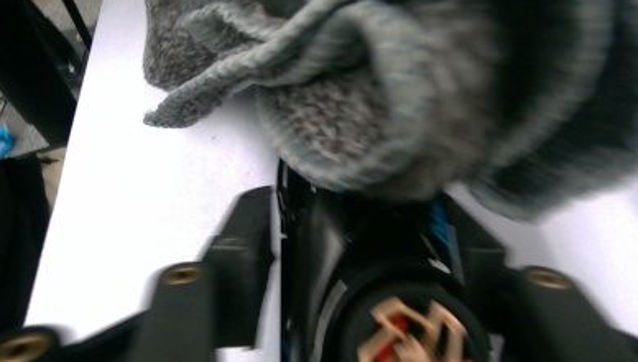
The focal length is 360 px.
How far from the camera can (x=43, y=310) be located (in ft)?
0.399

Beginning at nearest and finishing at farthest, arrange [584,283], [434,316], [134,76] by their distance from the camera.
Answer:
[434,316]
[584,283]
[134,76]

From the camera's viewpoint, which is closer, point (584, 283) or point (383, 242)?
point (383, 242)

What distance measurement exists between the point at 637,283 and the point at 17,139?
4.354ft

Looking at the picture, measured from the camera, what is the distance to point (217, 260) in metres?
0.071

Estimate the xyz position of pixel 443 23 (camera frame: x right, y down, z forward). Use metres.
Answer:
(0.022, -0.028, 0.064)

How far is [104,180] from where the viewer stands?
0.146 m

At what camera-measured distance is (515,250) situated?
12.4 centimetres

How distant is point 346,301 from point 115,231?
0.365ft

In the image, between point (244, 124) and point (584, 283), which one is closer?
point (584, 283)

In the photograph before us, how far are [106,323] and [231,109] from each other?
0.318 ft

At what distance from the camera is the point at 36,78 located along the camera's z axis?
36.9 cm

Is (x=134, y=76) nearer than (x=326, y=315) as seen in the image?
No

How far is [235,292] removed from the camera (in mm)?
70

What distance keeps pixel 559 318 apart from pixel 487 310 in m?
0.016

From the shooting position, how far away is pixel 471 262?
0.229ft

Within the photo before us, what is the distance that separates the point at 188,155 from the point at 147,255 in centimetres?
4.4

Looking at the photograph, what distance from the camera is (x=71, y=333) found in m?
0.114

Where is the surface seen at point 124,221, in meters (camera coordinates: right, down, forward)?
(-0.076, 0.016, 0.137)

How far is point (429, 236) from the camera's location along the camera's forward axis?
72 millimetres

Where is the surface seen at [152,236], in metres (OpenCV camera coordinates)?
(-0.064, 0.021, 0.133)

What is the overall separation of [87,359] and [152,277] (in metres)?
0.076

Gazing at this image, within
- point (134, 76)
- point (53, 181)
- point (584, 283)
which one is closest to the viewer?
point (584, 283)
